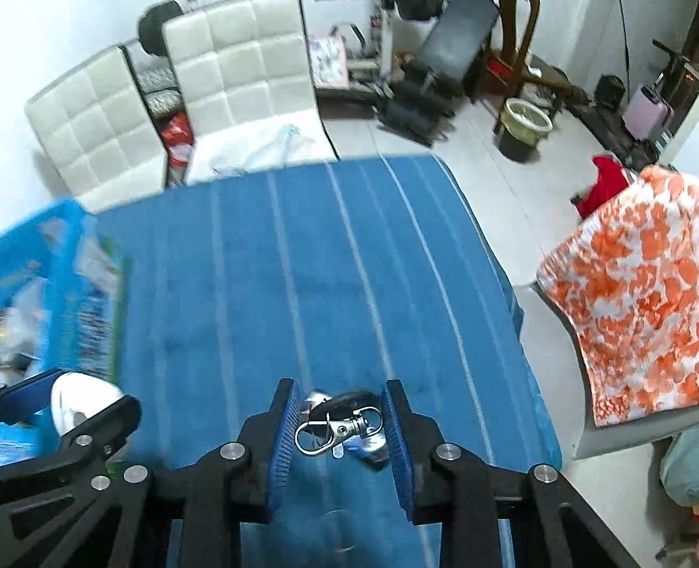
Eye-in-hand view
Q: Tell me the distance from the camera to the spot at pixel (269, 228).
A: It's 14.0 inches away.
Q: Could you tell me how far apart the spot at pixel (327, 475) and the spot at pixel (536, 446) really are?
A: I'd say 7.9 inches.
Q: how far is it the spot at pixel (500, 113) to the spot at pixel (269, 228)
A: Close to 55.5 inches.
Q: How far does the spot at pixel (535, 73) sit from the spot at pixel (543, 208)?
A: It comes to 27.5 inches.
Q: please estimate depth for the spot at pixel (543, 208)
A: 49.7 inches.
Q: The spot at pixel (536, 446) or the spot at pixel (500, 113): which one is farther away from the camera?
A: The spot at pixel (500, 113) is farther.
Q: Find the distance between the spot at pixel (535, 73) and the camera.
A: The spot at pixel (535, 73) sits about 45.9 inches away.
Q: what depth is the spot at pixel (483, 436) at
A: Approximately 10.0 inches.
